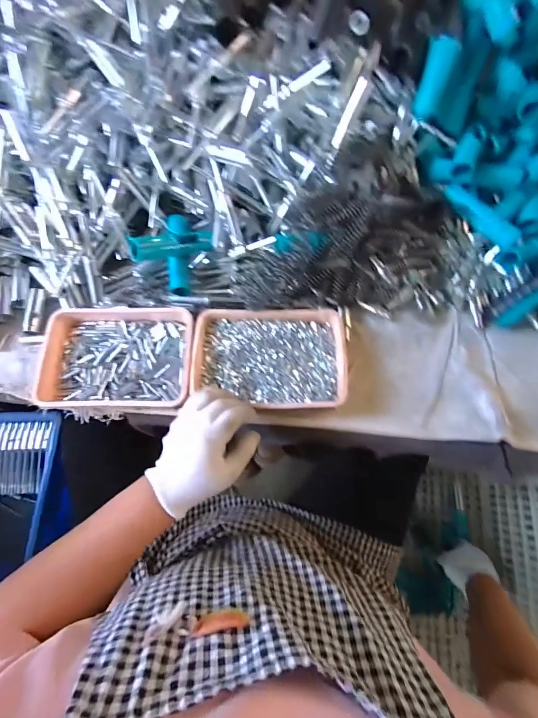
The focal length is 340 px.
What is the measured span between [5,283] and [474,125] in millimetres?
742

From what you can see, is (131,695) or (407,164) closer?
(131,695)

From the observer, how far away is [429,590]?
35.44 inches

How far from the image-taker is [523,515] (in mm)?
808

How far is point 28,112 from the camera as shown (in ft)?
1.552

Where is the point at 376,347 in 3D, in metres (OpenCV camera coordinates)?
(0.158, -0.017, 0.499)

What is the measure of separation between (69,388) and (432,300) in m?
0.533

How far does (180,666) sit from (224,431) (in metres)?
0.181

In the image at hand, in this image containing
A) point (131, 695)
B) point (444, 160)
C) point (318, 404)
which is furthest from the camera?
point (444, 160)

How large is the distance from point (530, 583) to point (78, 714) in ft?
3.143

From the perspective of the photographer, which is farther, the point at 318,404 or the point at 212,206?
the point at 212,206

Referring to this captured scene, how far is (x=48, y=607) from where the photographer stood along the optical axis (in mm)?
294

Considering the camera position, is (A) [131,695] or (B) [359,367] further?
(B) [359,367]

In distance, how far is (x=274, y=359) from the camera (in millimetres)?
466

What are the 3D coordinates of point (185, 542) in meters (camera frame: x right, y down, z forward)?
(-0.121, 0.265, 0.491)

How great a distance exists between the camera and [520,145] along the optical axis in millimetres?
513

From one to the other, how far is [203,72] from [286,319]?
0.350 m

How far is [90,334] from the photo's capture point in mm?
484

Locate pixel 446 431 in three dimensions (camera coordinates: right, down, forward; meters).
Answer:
(0.232, 0.095, 0.444)

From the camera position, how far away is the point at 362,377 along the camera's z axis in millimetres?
482

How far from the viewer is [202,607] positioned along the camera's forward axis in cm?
26.2

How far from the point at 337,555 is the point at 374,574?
2.25 inches

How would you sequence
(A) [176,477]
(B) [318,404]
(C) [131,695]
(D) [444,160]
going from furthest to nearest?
1. (D) [444,160]
2. (B) [318,404]
3. (A) [176,477]
4. (C) [131,695]
